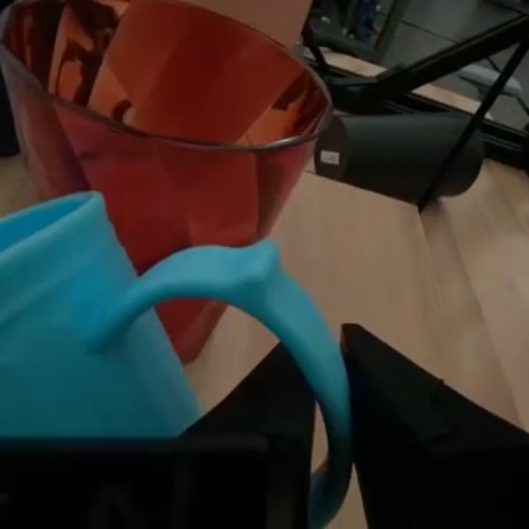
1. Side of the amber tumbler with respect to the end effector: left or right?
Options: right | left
left
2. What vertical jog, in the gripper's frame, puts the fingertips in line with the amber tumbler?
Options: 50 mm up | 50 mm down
50 mm up
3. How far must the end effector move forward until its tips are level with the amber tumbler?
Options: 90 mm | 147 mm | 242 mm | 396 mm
90 mm
